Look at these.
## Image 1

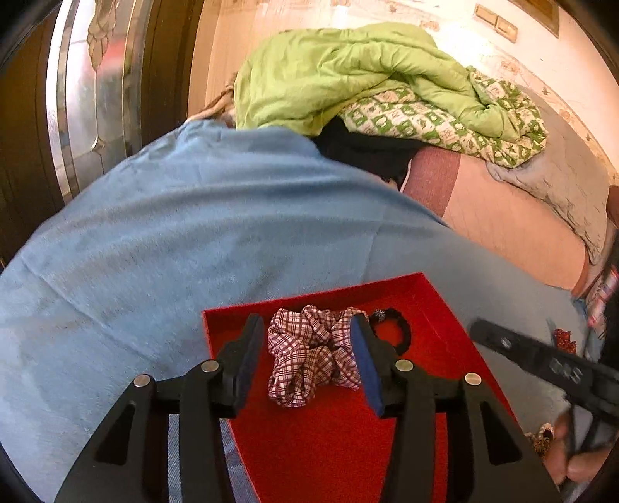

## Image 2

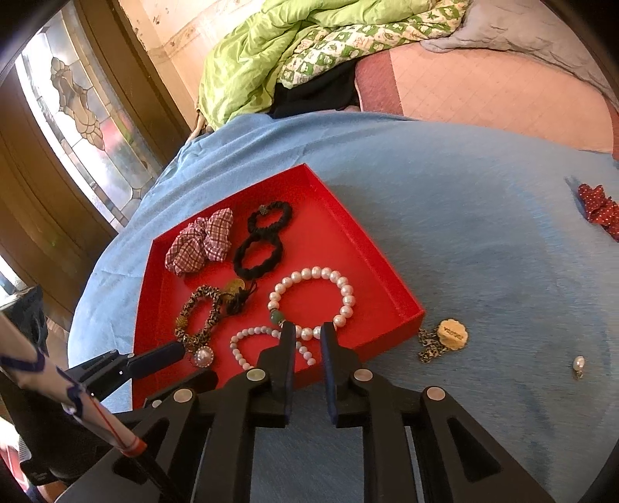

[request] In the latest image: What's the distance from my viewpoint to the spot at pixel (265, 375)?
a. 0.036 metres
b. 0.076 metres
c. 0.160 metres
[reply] b
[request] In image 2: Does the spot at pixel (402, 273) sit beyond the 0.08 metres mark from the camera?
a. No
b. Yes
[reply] b
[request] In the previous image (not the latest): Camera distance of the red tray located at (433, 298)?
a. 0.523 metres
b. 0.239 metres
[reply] b
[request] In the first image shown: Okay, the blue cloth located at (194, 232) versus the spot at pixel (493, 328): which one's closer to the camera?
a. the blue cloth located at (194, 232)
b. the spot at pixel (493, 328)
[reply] b
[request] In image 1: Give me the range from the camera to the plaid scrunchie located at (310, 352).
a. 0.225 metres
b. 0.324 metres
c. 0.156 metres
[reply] c
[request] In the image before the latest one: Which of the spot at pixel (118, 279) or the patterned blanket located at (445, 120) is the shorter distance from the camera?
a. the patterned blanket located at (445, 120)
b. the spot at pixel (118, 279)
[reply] b
